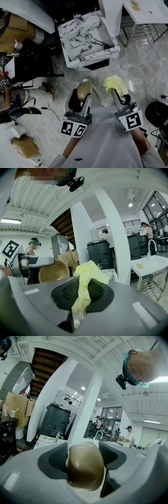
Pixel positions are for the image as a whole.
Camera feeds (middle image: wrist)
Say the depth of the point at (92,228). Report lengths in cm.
275.6

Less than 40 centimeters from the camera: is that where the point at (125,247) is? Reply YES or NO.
NO

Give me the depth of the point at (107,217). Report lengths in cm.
66.5

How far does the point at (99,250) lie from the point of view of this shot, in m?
1.107

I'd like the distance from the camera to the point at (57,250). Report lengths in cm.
170.2

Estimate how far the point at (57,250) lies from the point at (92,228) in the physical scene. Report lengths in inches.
89.3

